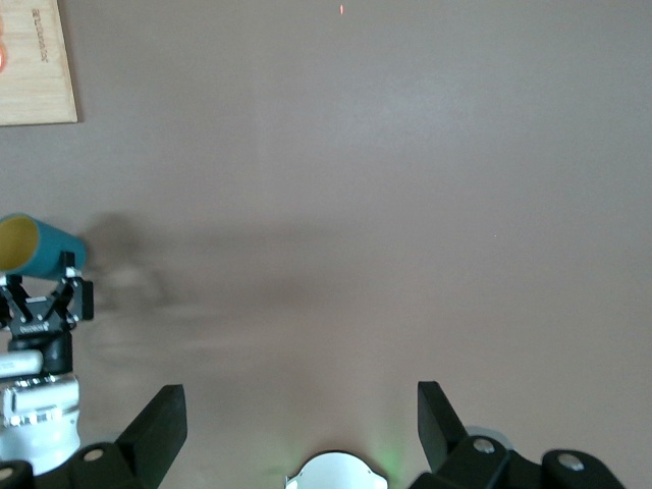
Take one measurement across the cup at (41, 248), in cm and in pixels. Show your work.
Actual size ≈ 7.5 cm
Endpoints: (38, 278), (44, 223)
Size in pixels = √((44 − 38)² + (278 − 223)²) = 55 px
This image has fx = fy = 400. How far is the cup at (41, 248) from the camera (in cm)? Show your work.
Distance from the camera = focal length × actual size / size in pixels = 400 × 7.5 / 55 = 54.5 cm
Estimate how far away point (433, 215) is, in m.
0.626
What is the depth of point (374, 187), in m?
0.619
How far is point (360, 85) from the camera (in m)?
0.587
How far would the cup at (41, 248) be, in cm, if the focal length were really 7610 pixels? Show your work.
Distance from the camera = focal length × actual size / size in pixels = 7610 × 7.5 / 55 = 1037.7 cm
